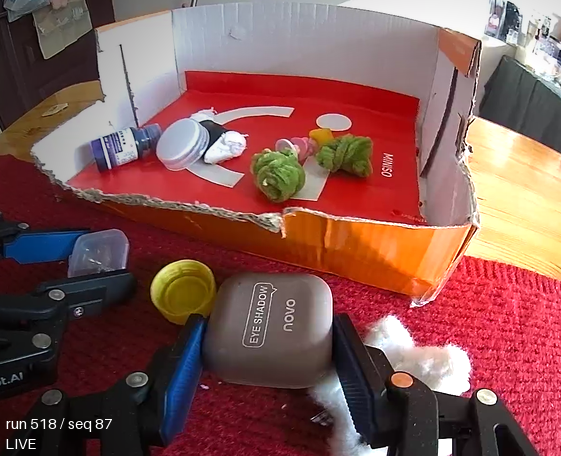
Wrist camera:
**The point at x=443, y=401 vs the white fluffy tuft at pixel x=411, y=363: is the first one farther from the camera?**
No

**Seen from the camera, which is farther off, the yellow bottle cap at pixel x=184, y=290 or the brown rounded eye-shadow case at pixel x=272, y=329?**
yellow bottle cap

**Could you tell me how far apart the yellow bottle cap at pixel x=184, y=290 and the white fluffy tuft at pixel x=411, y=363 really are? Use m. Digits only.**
0.107

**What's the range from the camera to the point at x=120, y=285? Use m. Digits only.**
0.128

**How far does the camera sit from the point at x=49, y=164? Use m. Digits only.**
0.182

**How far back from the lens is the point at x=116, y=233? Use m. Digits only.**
0.149

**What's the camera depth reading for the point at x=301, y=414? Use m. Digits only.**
0.103

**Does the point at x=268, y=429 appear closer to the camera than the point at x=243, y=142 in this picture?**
Yes

